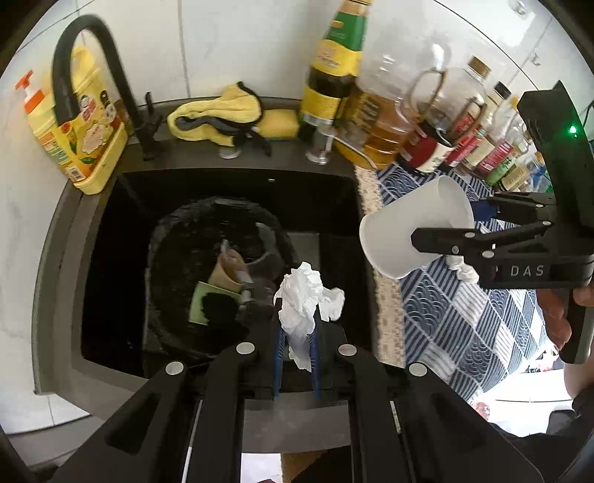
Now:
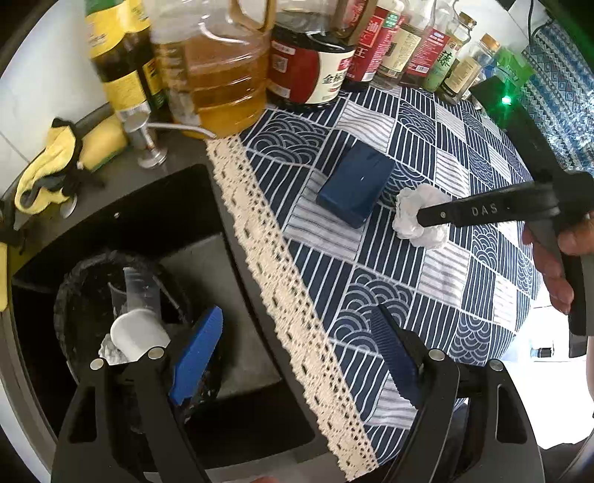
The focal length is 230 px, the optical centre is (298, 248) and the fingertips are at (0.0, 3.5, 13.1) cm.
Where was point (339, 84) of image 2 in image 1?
[438, 164]
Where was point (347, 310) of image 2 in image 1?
[414, 296]
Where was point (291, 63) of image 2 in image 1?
[419, 142]
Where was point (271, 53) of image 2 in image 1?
[413, 132]
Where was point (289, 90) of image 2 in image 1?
[411, 157]
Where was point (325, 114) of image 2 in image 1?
[423, 179]
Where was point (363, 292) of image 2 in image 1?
[425, 289]
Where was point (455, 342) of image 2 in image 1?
[467, 351]
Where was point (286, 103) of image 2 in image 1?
[404, 164]
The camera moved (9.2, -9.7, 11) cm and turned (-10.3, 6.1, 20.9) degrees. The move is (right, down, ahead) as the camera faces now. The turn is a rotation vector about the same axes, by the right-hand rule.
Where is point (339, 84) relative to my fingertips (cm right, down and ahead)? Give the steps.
In image 1: (438, 164)
Lens distortion: too large to triangulate
Estimated depth: about 21.8 cm
Right of the camera: about 4.9 cm
Down from the camera: about -19.4 cm
From the fingertips = (right, down, depth) - fingertips = (4.9, -19.4, 21.8) - (0.0, 3.5, 13.1) = (4.9, -22.9, 8.7) cm
Between the fingers? no
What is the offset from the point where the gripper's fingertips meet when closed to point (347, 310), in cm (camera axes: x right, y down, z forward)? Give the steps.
In image 1: (414, 296)
Lens distortion: significant, but it mostly cancels in the depth
With the camera's turn undone = (414, 296) rotated by (10.3, -6.1, -20.9) degrees = (386, 216)
Parallax in y = 216 - 310 = -94 px
Pixels from centre = 216 - 248 = -32 px
Depth = (focal length * move down - pixels from centre * move ahead) / parallax = (230 * (-9.7) - (-32) * 11) / (-94) = (-2231 - (-352)) / (-94) = -1879 / (-94) = 20.0 cm
Right of the camera: about 4.5 cm
Down from the camera: about 5.6 cm
From the fingertips = (right, down, depth) - fingertips = (4.5, 5.6, 20.0) - (0.0, 3.5, 13.1) = (4.5, 2.1, 6.9) cm
Between the fingers? no
